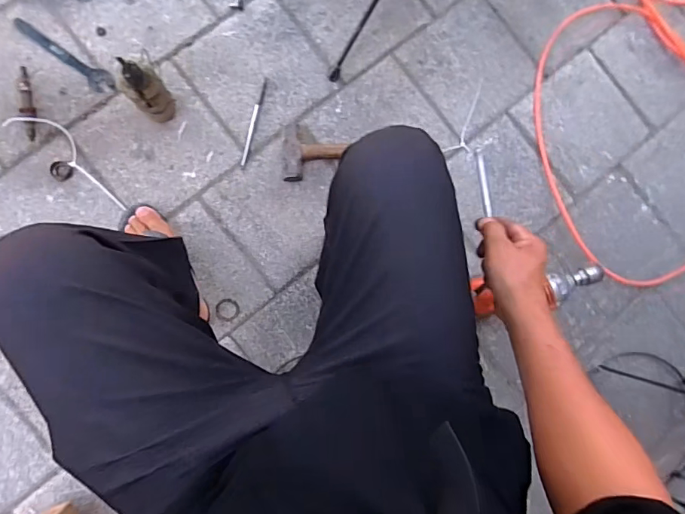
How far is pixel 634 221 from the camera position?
3.289ft

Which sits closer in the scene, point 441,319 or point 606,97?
point 441,319

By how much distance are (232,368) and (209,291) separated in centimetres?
43.4

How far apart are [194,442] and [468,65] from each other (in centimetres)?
91.0

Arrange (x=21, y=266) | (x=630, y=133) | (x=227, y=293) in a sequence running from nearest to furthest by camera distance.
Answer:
(x=21, y=266)
(x=227, y=293)
(x=630, y=133)

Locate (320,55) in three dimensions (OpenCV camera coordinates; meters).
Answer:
(-0.045, -0.414, 0.942)

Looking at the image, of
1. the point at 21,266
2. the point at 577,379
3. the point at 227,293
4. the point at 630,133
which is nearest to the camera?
the point at 21,266

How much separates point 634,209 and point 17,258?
110.5 cm

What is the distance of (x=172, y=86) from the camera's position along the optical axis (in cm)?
90.8

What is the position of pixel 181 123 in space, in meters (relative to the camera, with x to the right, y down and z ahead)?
(-0.319, -0.263, 0.908)

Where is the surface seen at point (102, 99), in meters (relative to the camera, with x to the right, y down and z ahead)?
(-0.463, -0.302, 0.884)

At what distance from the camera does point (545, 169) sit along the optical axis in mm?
983

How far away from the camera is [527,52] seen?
0.993 meters

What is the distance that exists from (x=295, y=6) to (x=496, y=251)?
707mm

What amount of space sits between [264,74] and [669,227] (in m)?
0.923

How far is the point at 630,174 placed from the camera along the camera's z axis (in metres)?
1.008

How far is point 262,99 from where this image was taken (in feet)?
3.032

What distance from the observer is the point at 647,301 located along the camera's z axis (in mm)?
1002

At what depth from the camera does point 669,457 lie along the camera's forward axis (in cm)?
95.7

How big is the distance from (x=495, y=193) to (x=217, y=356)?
713 mm

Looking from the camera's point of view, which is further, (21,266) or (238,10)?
(238,10)

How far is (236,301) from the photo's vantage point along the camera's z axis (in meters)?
0.908
